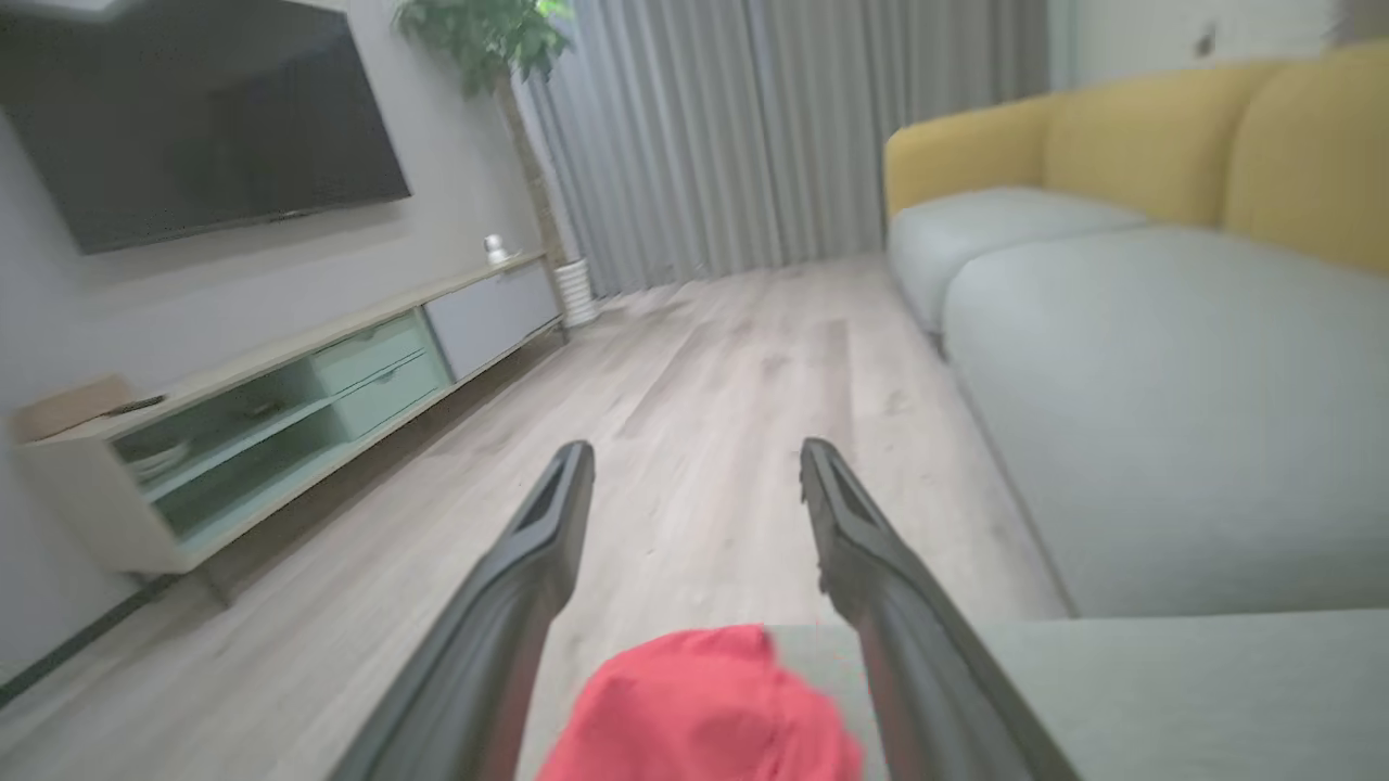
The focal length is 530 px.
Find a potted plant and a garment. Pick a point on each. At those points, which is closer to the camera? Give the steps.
Potted plant: pixel (494, 36), depth ≈ 248.9 cm
Garment: pixel (691, 708), depth ≈ 26.8 cm
Comparison: 26.8 < 248.9
Answer: garment
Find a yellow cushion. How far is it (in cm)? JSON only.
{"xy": [1141, 142], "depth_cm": 144.7}
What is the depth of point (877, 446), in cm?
128.8
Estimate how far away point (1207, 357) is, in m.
0.619
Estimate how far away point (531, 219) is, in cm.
324.8
